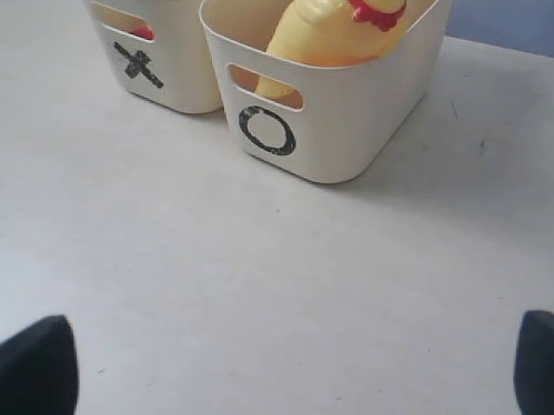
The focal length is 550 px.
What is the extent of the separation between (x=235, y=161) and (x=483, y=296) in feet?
0.88

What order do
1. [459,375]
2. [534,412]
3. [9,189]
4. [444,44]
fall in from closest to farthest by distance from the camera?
[534,412]
[459,375]
[9,189]
[444,44]

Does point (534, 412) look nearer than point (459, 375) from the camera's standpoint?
Yes

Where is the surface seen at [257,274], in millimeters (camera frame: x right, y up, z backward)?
(-17, -57, -466)

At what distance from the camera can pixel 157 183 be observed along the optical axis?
1.776 ft

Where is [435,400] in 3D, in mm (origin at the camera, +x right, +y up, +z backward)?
(113, -137, -388)

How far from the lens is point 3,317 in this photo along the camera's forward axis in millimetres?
453

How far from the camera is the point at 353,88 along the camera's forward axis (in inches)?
16.78

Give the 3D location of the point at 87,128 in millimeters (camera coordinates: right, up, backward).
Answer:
(-204, 86, -601)

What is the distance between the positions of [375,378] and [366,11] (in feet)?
0.86

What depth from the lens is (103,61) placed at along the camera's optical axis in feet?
2.22

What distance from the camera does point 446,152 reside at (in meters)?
0.55

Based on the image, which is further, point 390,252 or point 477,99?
point 477,99

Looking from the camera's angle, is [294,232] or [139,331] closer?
[139,331]

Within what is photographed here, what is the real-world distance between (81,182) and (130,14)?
0.548 ft

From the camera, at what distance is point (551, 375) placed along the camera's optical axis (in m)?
0.10

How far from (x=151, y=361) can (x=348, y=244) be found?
18.8 centimetres

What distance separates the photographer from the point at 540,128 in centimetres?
56.4

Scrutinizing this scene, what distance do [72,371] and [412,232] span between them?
0.40 metres

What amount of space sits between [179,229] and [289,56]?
186 millimetres

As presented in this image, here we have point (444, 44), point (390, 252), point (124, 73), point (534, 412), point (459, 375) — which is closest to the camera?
point (534, 412)

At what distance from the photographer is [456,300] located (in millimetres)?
438

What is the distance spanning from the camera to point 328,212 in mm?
507
